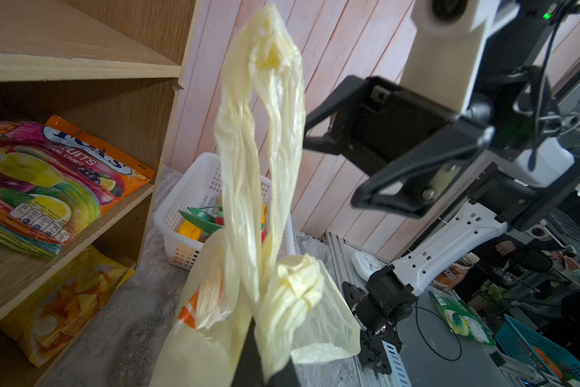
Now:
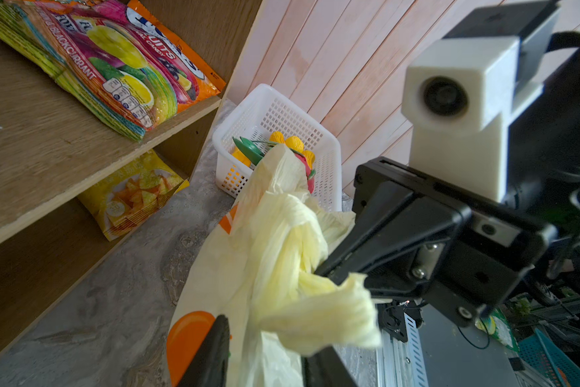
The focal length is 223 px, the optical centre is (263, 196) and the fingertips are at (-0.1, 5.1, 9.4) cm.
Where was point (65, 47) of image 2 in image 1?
out of view
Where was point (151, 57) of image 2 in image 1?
[68, 170]
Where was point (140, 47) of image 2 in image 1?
[56, 163]
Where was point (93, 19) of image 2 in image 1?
[2, 149]
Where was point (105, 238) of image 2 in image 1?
[33, 365]
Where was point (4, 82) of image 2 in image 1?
out of view
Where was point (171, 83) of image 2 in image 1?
[91, 189]
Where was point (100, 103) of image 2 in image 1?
[8, 231]
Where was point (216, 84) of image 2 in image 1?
[145, 173]
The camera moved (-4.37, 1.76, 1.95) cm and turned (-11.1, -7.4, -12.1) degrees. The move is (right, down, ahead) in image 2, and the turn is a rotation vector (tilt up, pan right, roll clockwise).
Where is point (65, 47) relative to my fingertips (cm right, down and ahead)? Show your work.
Same point in image 1: out of view, so can't triangulate
Depth ≈ 16.4 cm
Right of the camera ≈ -14.6 cm
Down from the camera ≈ -10.3 cm
From the fingertips = (right, down, depth) − fingertips = (-14.6, -10.3, 16.4) − (-0.1, 5.1, 9.4) = (-14.5, -15.4, 7.0) cm
Would closing now pinch that exact spot? no
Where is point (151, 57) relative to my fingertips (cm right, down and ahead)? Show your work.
Same point in image 1: (68, 170)
Lens distortion: small, but non-square pixels can throw off triangulation
Depth ≈ 20.7 cm
Right of the camera ≈ -10.5 cm
Down from the camera ≈ -12.0 cm
From the fingertips = (right, down, depth) − fingertips = (-10.5, -12.0, 20.7) − (-0.1, 5.1, 9.4) = (-10.4, -17.1, 11.3) cm
Would closing now pinch that exact spot? no
